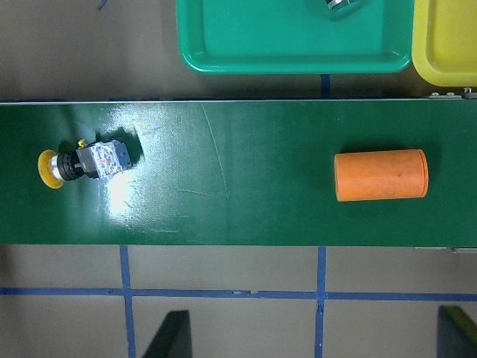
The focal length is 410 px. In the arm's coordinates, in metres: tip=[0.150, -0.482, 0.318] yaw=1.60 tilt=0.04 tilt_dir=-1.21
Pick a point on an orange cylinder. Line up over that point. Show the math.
Orange cylinder: at (383, 175)
Going straight down, the gripper lands at: (304, 196)
Gap right in the picture ≈ 0.074 m
Gap up in the picture ≈ 0.024 m
Picture right, in the arm's axes = (cos(yaw), sin(yaw)) = (cos(1.60), sin(1.60)) = (-0.029, 1.000)
Picture up, in the arm's axes = (-sin(yaw), cos(yaw)) = (-1.000, -0.029)
Move = gap right * picture right + gap up * picture up = 0.074 * (-0.029, 1.000) + 0.024 * (-1.000, -0.029) = (-0.026, 0.073) m
Target = tip + move = (0.150, -0.482) + (-0.026, 0.073) = (0.124, -0.409) m
Length of the move = sqrt((-0.026)^2 + 0.073^2) = 0.077 m
Lined up to begin with (within 0.02 m)? 0.077 >= 0.02, so no
